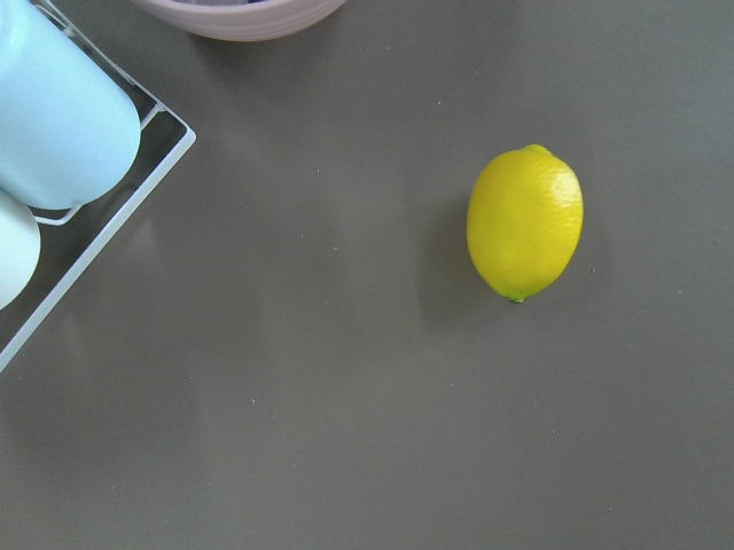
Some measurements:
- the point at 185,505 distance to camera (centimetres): 34
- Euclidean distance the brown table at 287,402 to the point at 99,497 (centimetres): 14
